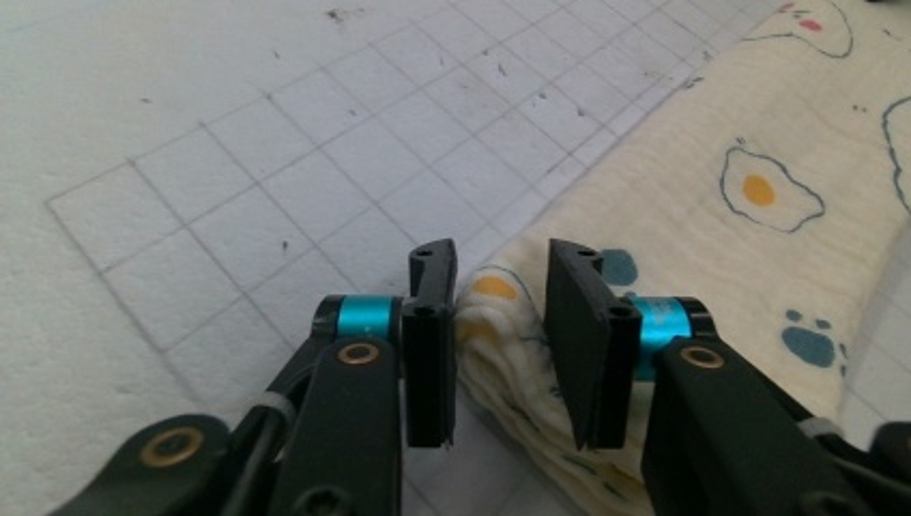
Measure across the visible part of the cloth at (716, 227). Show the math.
True size ≈ 7.6 cm
Endpoints: (632, 133), (843, 368)
Size in pixels = √((843 - 632)² + (368 - 133)²) = 316 px
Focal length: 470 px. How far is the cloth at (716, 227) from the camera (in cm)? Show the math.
Depth = focal length × true size / size in pixels = 470 × 7.6 / 316 = 11.3 cm
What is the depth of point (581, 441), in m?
0.074
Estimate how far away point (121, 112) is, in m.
0.122
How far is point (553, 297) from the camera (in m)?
0.089
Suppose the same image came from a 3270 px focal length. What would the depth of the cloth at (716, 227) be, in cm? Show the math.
Depth = focal length × true size / size in pixels = 3270 × 7.6 / 316 = 78.6 cm
